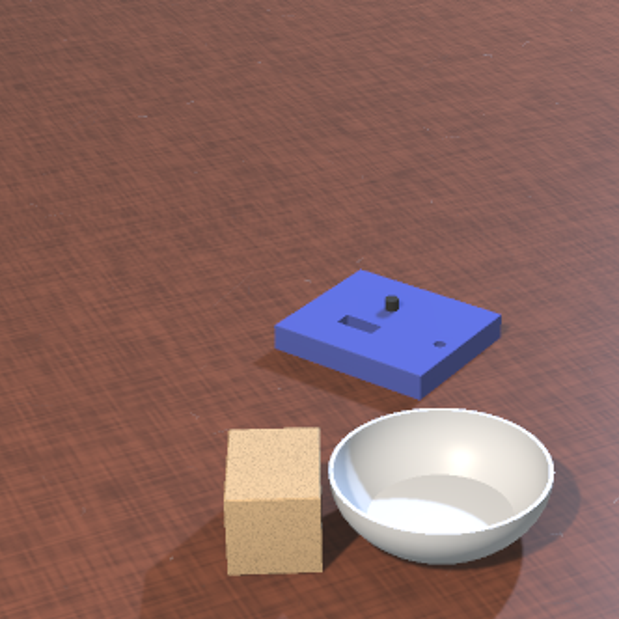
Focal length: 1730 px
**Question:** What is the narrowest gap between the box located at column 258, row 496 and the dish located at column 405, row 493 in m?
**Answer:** 0.004 m

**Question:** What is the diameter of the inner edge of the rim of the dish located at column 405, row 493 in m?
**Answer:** 0.123 m

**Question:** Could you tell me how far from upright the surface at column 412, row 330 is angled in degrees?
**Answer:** 90 deg

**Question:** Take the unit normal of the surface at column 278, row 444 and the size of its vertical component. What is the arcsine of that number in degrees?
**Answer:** 90 deg

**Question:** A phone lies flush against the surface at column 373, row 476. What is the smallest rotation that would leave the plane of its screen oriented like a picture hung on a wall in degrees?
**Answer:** 42 deg

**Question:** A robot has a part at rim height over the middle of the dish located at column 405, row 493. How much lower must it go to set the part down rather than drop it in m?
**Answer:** 0.034 m

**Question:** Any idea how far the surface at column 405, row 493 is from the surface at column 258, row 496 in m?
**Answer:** 0.116 m

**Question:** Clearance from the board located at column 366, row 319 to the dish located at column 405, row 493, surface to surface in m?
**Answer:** 0.072 m

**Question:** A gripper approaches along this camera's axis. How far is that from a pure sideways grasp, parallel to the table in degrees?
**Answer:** 29 deg

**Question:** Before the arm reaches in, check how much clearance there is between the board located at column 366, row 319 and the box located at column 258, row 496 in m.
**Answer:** 0.125 m

